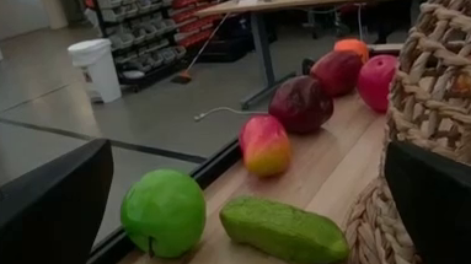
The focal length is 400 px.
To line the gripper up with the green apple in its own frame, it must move 169 millimeters down.
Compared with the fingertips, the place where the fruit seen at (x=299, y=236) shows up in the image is lower.
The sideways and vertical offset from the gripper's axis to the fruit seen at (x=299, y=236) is 53 millimeters to the right and 168 millimeters down.
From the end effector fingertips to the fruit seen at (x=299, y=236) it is 245 millimeters.
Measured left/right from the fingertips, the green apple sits 65 millimeters to the left.
